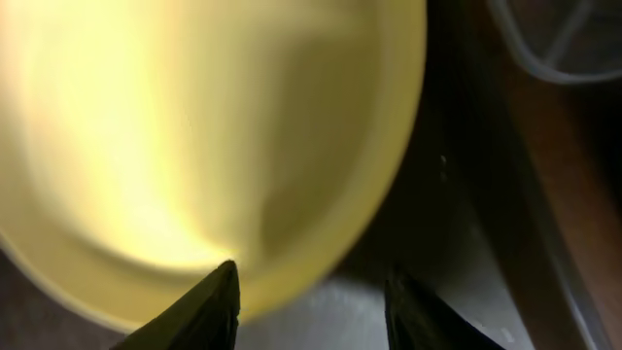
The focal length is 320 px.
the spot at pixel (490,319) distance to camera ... 3.9 inches.
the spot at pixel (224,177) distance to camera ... 4.8 inches.
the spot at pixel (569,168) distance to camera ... 3.5 inches.
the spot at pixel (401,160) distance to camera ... 4.1 inches.
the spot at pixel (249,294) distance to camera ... 4.4 inches.
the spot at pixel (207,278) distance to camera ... 3.3 inches.
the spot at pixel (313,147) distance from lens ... 4.3 inches.
